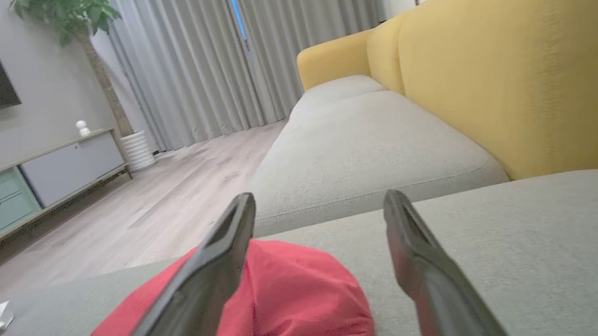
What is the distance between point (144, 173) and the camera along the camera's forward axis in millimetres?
3070

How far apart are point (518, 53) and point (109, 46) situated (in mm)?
4089

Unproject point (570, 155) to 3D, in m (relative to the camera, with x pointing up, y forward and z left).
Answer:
(0.020, 0.484, -0.432)

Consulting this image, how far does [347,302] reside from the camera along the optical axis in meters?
0.21

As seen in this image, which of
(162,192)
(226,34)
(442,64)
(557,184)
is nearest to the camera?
(557,184)

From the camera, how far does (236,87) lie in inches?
145.38

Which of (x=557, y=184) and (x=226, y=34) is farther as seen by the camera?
(x=226, y=34)

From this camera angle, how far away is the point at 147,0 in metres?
3.50

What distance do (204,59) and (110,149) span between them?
1455mm

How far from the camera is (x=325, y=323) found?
0.21 m

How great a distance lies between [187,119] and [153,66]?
0.67 metres

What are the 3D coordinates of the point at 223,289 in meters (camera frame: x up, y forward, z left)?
(-0.033, 0.087, 0.020)

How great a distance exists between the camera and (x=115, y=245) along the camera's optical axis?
1.61m

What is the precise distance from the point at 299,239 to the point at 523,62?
0.45 metres

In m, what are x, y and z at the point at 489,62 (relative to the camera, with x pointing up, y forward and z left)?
(0.202, 0.596, -0.363)

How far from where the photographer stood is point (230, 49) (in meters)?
3.58

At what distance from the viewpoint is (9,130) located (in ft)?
7.66

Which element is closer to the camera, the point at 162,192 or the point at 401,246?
the point at 401,246

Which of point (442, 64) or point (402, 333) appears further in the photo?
point (442, 64)

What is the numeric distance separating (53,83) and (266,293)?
3.39 metres

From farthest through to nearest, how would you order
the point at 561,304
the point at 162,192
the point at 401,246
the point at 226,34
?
the point at 226,34 > the point at 162,192 > the point at 561,304 > the point at 401,246

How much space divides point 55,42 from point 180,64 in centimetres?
112.7

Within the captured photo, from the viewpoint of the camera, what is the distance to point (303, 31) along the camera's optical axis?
3.43 m
